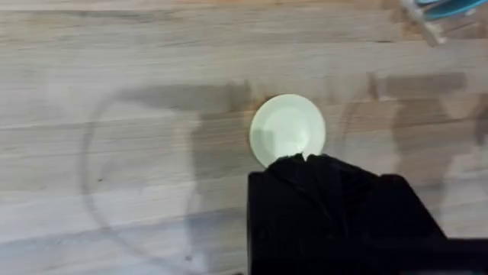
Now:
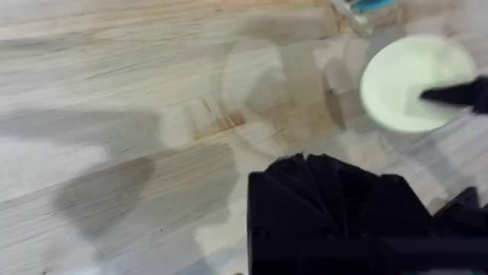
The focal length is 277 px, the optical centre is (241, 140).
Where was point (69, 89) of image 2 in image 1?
[144, 52]
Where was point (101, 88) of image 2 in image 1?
[166, 55]
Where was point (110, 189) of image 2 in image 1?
[156, 133]
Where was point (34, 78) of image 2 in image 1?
[123, 39]
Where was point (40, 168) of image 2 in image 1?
[113, 105]
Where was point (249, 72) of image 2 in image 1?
[294, 63]
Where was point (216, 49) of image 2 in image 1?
[267, 37]
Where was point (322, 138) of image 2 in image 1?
[355, 140]
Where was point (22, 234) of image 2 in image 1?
[93, 148]
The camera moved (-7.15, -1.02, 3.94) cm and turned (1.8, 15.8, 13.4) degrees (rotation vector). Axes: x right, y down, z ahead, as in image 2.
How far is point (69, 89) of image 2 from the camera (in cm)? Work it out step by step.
Match in image 1: (144, 52)
Lens distortion: small
With the camera's turn undone = (144, 52) rotated by (-1.8, -15.8, -13.4) degrees = (27, 86)
Disparity in x = 27 - 69 = -42 px
Pixels from centre = 27 - 241 = -214 px
Depth = (focal length · move right - pixels from centre · move ahead) / disparity = (277 · (-7.15) - (-214) · 3.94) / (-42) = (-1980.55 - (-843.16)) / (-42) = -1137.39 / (-42) = 27.1 cm
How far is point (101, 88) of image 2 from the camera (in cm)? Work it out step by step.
Match in image 1: (166, 55)
Lens distortion: small
With the camera's turn undone = (166, 55) rotated by (-1.8, -15.8, -13.4) degrees = (57, 85)
Disparity in x = 57 - 101 = -44 px
Pixels from centre = 57 - 241 = -184 px
Depth = (focal length · move right - pixels from centre · move ahead) / disparity = (277 · (-7.15) - (-184) · 3.94) / (-44) = (-1980.55 - (-724.96)) / (-44) = -1255.59 / (-44) = 28.5 cm
